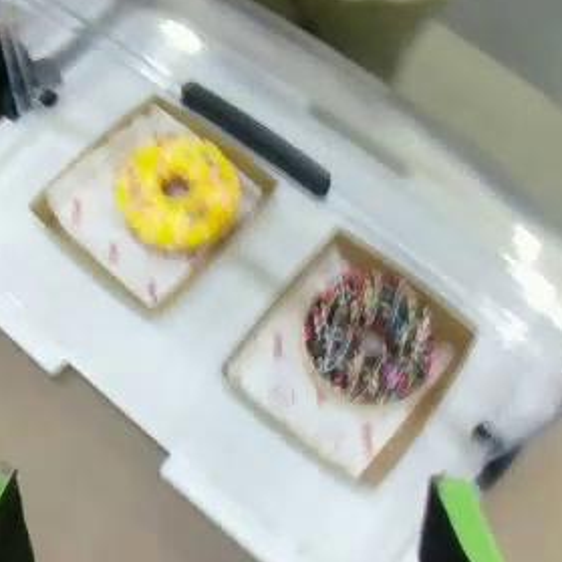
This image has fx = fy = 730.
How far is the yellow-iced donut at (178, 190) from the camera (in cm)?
55.5
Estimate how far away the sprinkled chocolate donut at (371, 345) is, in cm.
51.4
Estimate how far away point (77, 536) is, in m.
0.485
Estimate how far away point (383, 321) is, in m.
0.501
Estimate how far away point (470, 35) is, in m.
1.764
